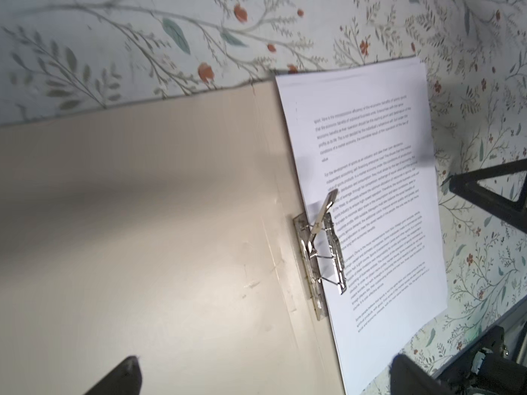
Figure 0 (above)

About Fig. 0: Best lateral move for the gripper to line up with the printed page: right.
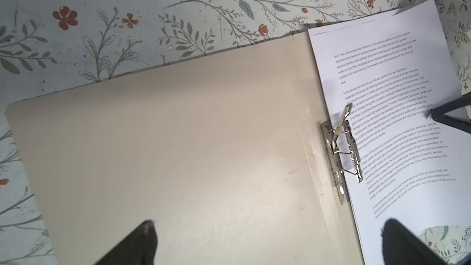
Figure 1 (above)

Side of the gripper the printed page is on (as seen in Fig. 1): right
